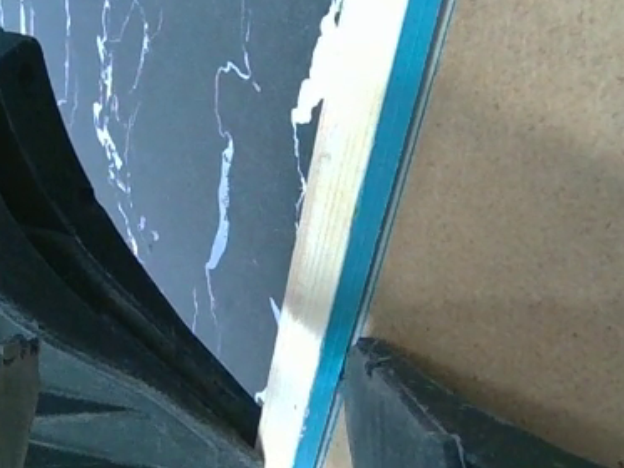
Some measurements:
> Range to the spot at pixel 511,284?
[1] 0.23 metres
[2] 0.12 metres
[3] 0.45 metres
2
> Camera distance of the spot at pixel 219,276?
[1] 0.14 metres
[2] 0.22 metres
2
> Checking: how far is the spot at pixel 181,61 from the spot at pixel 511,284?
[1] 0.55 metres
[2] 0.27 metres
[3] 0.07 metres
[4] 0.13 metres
4
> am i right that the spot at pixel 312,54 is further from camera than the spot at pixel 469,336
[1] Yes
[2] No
1
